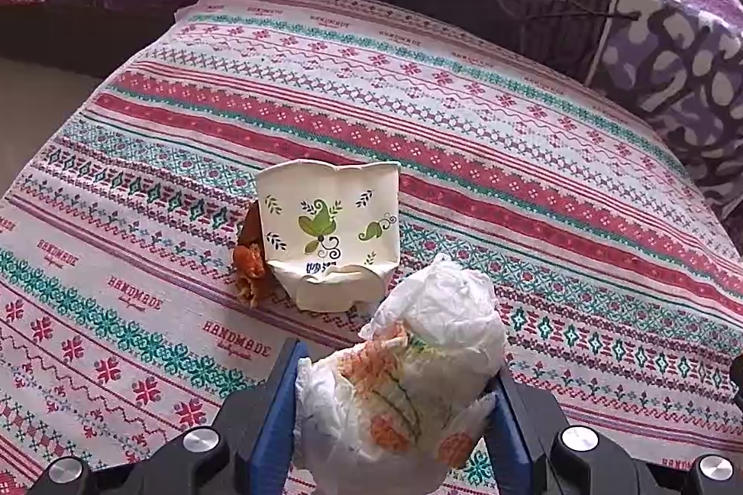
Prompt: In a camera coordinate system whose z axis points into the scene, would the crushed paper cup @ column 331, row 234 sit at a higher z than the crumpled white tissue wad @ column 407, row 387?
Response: yes

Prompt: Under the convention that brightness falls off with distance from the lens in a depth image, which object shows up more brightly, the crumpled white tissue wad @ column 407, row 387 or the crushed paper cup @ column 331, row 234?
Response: the crumpled white tissue wad

